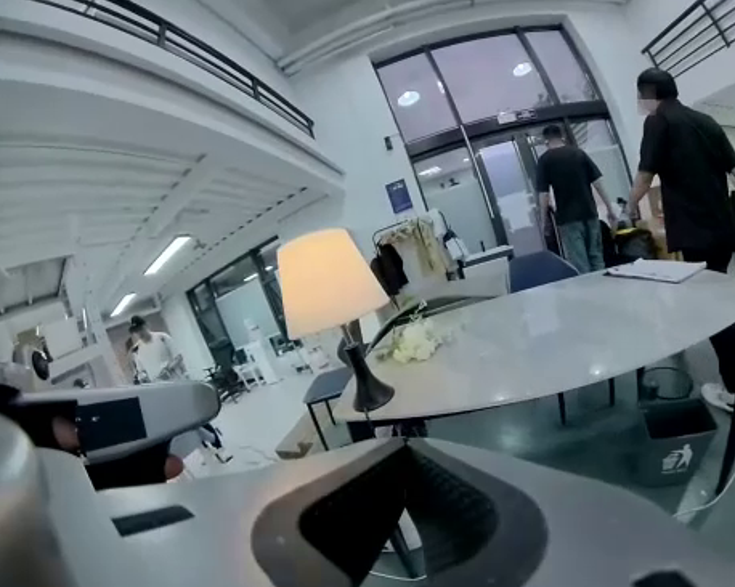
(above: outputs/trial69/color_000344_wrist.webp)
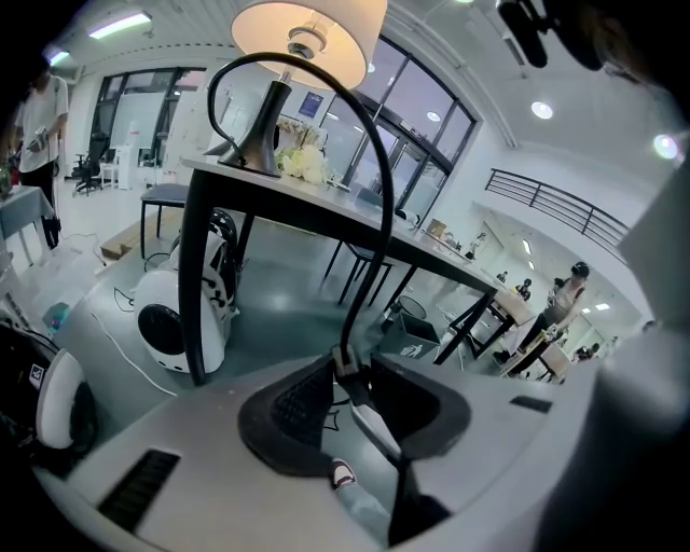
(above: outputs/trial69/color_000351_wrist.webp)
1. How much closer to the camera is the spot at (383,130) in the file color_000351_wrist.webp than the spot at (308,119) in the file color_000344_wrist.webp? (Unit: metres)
0.74 metres
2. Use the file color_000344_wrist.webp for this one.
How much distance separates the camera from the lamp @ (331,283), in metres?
0.43 metres
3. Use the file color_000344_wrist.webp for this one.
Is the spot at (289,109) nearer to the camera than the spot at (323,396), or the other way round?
the spot at (323,396)
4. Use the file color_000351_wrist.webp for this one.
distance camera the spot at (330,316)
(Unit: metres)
1.09 metres
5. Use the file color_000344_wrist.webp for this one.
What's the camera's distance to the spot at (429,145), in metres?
3.42 metres
